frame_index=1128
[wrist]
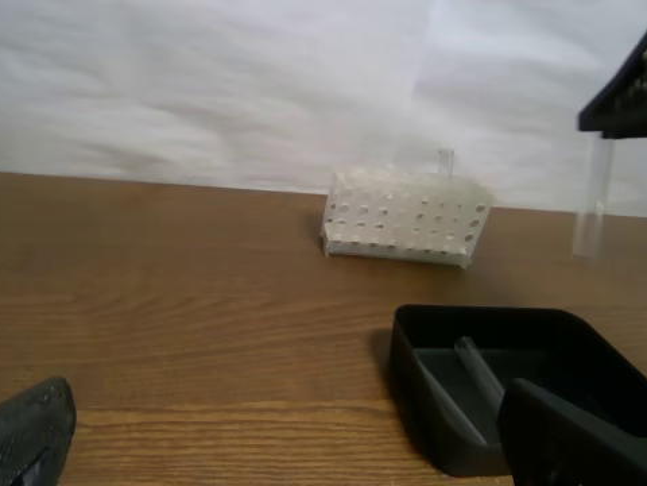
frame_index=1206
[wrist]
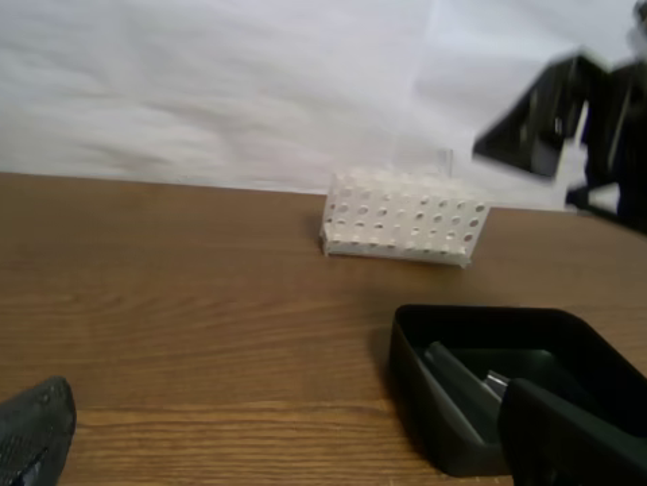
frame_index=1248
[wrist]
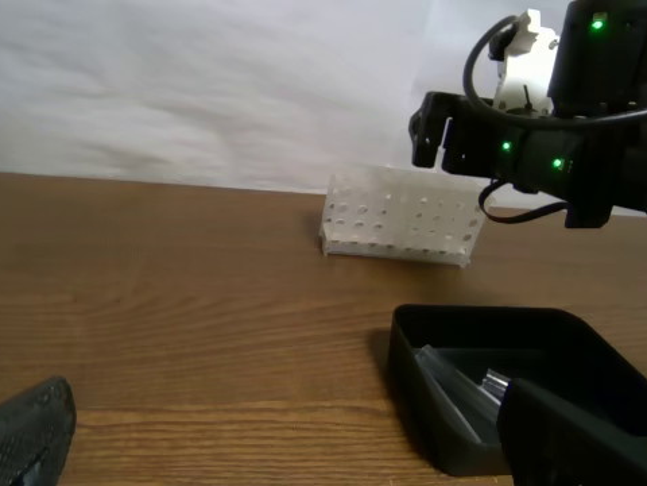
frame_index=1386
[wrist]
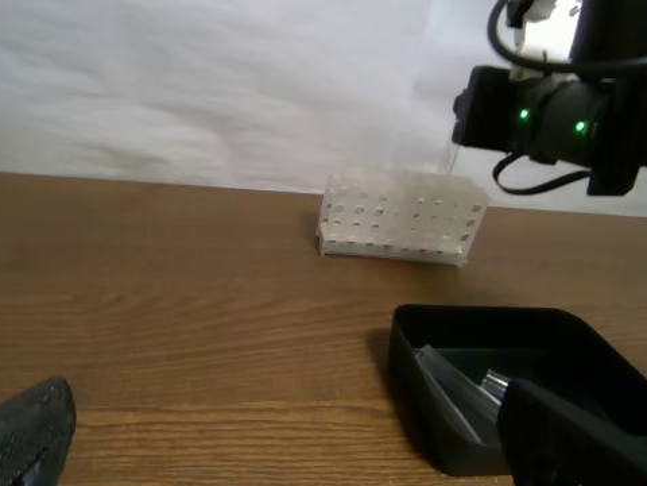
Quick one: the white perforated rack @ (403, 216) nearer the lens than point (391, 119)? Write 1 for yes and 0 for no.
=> 1
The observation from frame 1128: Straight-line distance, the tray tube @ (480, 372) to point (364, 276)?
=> ~16.2 cm
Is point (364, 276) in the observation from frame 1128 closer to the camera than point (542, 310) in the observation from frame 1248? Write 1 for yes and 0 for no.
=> 0
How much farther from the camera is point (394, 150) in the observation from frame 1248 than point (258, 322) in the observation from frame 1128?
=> 26.8 cm
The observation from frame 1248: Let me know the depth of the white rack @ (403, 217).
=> ~50.1 cm
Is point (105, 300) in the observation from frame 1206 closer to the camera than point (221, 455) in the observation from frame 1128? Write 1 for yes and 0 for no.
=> 0
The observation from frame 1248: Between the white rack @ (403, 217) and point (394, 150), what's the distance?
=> ~19.0 cm
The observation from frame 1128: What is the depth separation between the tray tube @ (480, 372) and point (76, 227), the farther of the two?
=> ~9.5 cm
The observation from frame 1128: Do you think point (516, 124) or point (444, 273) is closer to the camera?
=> Point (444, 273)
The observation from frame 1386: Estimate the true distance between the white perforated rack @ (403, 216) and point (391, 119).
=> ~19.7 cm
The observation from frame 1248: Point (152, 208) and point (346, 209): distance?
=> ~24.6 cm
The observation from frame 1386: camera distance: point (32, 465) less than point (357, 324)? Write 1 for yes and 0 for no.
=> 1
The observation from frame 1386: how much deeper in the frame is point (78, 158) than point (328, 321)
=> ~15.4 cm
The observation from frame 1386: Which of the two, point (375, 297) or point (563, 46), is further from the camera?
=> Point (375, 297)
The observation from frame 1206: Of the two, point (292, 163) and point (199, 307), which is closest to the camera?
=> Point (199, 307)
